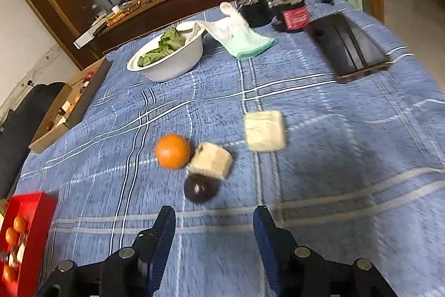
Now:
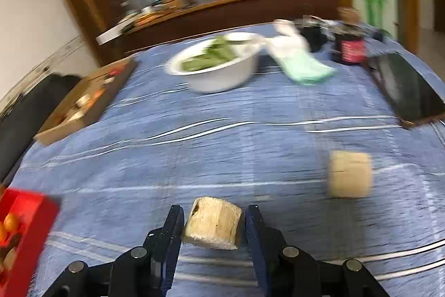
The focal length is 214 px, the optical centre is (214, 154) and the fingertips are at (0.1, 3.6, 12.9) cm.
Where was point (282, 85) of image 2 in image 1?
[225, 63]
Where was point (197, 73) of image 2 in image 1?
[151, 66]
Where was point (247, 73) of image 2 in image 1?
[196, 57]
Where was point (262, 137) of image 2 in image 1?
[201, 111]
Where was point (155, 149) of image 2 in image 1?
[123, 137]
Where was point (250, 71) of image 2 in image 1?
[199, 55]
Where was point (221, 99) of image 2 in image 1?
[173, 85]
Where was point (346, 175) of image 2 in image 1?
[255, 132]
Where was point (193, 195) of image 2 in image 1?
[151, 167]
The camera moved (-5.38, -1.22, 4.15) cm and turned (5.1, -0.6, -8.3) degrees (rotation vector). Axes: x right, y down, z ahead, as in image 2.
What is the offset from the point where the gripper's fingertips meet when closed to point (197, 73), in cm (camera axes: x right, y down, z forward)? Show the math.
In image 1: (151, 66)
Lens distortion: too large to triangulate
Depth ≈ 25.3 cm
Right of the camera ≈ -2.1 cm
Down from the camera ≈ -10.2 cm
From the fingertips = (right, down, depth) - fingertips = (-2.1, -10.2, 25.3) - (0.1, 3.6, 12.9) = (-2.2, -13.8, 12.4) cm
If I closed now, would that point be between the fingertips? no
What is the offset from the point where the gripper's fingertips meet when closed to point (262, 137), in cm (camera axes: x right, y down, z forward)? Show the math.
In image 1: (201, 111)
Lens distortion: small
Corrected for the turn = (201, 111) rotated by (-5.1, 0.6, 8.3) degrees = (208, 129)
Shift in x = 208 - 262 = -54 px
Pixels from centre = 208 - 214 = -6 px
Depth = (focal length * move right - pixels from centre * move ahead) / shift = (214 * (-5.38) - (-6) * 4.15) / (-54) = (-1151.32 - (-24.9)) / (-54) = -1126.42 / (-54) = 20.9 cm
Right of the camera = (x - centre x) * depth / focal length = (262 - 214) * 20.9 / 214 = 4.7 cm
Down from the camera = (y - centre y) * depth / focal length = (137 - 154) * 20.9 / 214 = -1.7 cm
From the fingertips = (right, down, depth) - fingertips = (4.7, -1.7, 20.9) - (0.1, 3.6, 12.9) = (4.6, -5.3, 8.0) cm
If I closed now, would that point be between the fingertips? no
